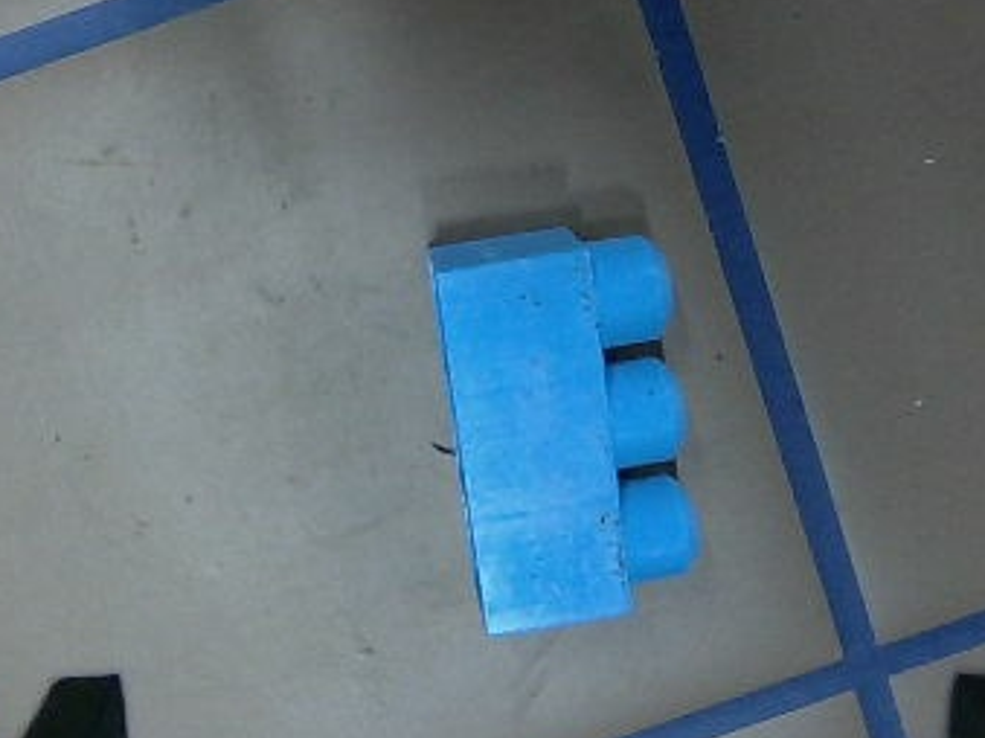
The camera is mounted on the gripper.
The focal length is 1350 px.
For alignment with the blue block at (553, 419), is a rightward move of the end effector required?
yep
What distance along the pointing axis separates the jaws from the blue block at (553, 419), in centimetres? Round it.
16 cm
